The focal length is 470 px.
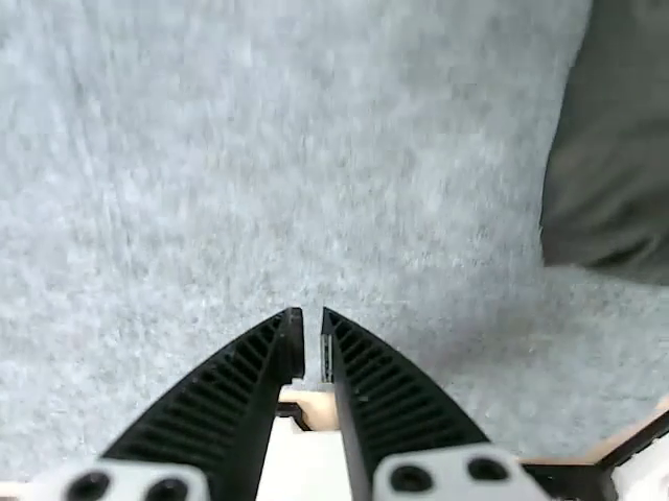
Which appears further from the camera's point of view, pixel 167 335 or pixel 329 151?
pixel 167 335

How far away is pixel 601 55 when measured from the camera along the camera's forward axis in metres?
0.179

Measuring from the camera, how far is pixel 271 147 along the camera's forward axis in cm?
19.6

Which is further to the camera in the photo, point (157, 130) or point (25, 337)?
point (25, 337)

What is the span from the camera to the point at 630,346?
249mm

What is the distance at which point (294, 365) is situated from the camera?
0.412ft

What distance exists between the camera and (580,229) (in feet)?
0.705

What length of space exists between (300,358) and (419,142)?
110 millimetres

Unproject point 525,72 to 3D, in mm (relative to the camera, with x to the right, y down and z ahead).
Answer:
(78, -66, 182)

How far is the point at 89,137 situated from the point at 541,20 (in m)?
0.179

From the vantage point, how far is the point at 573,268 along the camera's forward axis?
226 millimetres

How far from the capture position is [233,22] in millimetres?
172

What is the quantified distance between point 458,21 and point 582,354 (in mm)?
182

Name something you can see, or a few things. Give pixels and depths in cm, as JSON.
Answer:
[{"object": "wooden board", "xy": [310, 410], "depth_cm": 27.3}]

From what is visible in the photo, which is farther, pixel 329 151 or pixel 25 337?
pixel 25 337

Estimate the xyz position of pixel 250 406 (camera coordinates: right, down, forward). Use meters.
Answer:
(-0.014, 0.032, 0.094)

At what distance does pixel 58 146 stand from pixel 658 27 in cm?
23.6

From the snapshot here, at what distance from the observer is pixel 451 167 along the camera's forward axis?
0.659 ft
